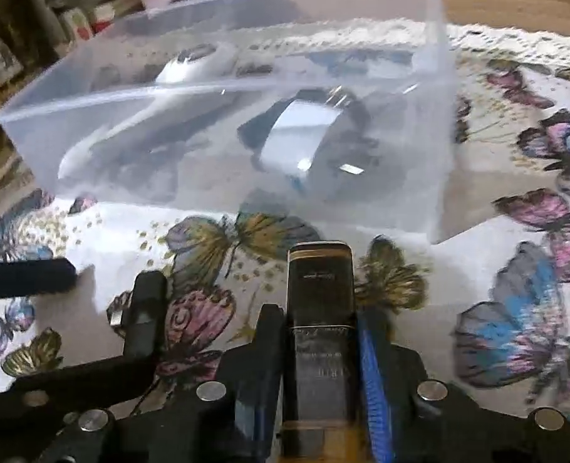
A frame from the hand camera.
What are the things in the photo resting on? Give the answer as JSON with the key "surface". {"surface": "table covering"}
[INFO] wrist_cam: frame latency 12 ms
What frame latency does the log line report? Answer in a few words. 12 ms
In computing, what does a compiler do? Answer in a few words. Translates source code into machine code
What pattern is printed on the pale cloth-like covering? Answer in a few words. Colourful butterflies
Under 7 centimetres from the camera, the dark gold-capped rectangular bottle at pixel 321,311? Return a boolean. false
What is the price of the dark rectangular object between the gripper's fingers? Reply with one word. Unknown
